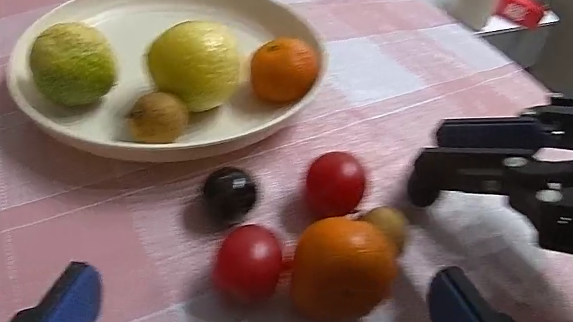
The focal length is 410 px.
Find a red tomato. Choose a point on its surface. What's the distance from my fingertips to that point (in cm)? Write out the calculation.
Where the fingertips would meet: at (263, 259), depth ≈ 13.1 cm
Red tomato: at (336, 175), depth ≈ 17.7 cm
Ahead = object depth − fingertip depth = 17.7 − 13.1 = 4.6 cm
Right of the fingertips ≈ 3.2 cm
Down from the fingertips ≈ -2.5 cm
Total distance = √(ahead² + right² + down²) = √(4.6² + 3.2² + (-2.5)²) = 6.1 cm
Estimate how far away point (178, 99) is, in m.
0.211
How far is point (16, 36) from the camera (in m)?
0.292
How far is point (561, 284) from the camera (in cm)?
17.8
